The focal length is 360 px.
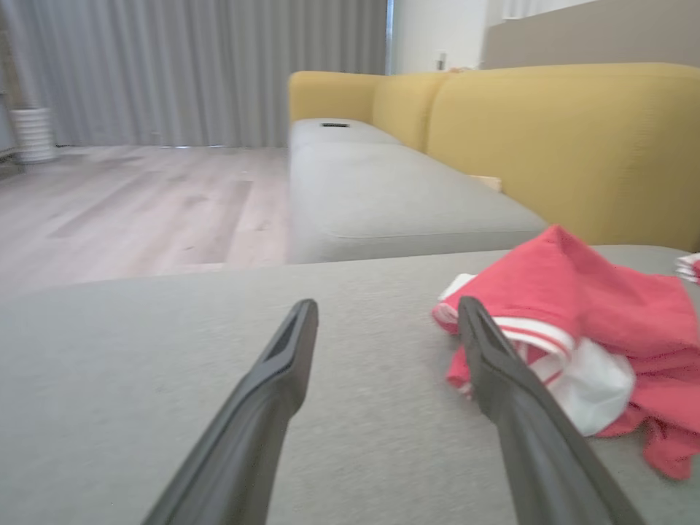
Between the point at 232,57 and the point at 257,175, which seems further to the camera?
the point at 232,57

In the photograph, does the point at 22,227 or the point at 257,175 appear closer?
the point at 22,227

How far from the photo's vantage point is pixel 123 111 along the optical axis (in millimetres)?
3448

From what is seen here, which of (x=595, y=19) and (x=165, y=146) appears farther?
(x=165, y=146)

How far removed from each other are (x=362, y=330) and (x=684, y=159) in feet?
2.515

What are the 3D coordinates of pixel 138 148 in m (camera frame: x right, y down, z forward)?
(-1.930, -1.047, 3.460)

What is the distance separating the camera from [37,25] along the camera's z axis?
3086mm

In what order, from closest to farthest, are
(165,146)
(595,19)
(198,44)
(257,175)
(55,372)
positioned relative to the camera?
1. (55,372)
2. (595,19)
3. (257,175)
4. (198,44)
5. (165,146)

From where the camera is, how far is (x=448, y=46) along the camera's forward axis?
2151 mm

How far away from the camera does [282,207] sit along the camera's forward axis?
77.37 inches

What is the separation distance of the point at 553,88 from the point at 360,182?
0.541 meters

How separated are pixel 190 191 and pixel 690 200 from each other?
7.372ft

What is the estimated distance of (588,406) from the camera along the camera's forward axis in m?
0.220

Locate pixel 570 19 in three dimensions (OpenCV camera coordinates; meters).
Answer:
(0.756, -0.842, 1.159)

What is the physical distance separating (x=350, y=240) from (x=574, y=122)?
0.583 meters

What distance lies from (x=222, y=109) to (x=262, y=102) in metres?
0.389

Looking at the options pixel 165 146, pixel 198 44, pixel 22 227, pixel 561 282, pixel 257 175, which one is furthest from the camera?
pixel 165 146

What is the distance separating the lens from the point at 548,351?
0.191 m

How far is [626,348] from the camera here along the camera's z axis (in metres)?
0.226

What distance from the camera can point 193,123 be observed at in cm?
357.5

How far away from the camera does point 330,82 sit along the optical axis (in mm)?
2745

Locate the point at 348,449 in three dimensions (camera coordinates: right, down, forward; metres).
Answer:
(-0.001, 0.120, 0.223)

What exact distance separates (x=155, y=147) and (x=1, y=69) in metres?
1.132
